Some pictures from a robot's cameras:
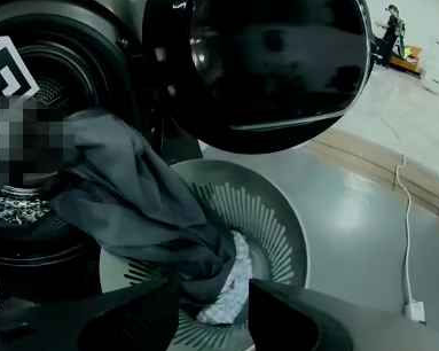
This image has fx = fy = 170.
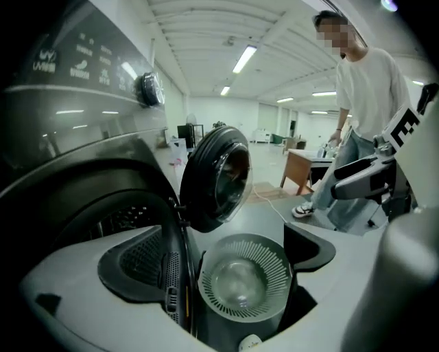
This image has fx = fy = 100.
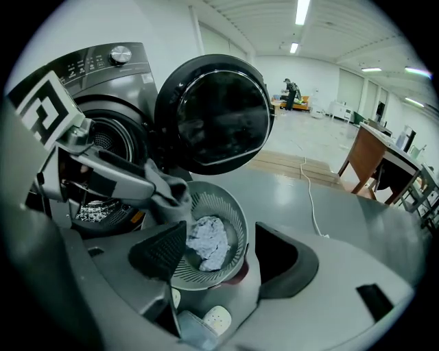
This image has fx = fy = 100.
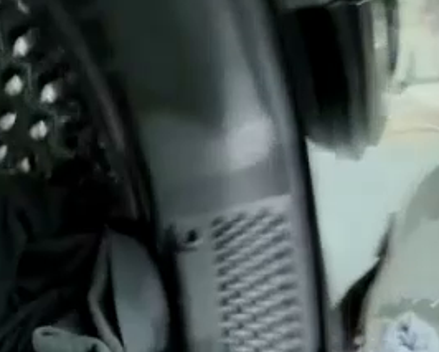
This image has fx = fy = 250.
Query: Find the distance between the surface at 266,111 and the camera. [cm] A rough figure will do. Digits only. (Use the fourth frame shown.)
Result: 13
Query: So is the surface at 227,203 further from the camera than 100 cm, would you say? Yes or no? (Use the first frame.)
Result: no
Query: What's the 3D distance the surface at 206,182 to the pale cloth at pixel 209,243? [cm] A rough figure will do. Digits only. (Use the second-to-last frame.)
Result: 29
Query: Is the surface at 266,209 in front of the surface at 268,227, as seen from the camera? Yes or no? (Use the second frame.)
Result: no
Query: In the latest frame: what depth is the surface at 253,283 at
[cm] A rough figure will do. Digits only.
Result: 11
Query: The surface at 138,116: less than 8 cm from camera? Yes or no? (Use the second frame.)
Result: no
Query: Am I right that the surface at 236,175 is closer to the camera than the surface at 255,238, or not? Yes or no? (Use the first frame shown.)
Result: yes
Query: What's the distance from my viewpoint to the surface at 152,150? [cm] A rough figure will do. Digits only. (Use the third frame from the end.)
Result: 15
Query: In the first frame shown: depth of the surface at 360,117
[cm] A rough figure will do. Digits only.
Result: 137
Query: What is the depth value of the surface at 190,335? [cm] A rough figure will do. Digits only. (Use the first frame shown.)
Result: 24
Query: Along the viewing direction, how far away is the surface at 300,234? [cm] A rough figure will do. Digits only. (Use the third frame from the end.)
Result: 7
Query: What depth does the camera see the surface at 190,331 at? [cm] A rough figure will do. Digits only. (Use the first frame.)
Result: 26
